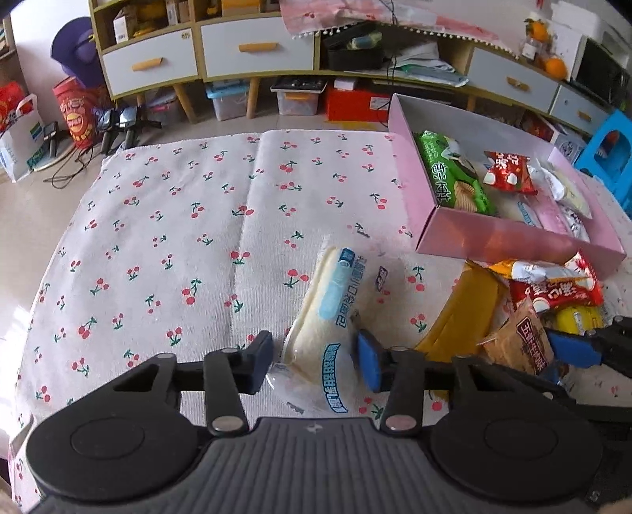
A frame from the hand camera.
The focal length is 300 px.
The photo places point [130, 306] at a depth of 0.172 metres.
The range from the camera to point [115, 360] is 0.149 metres.
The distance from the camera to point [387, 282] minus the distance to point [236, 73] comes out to -0.600 metres.
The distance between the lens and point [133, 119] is 0.797 metres.
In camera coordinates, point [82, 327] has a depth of 0.158 metres.
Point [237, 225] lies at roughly 0.214 metres from the camera.
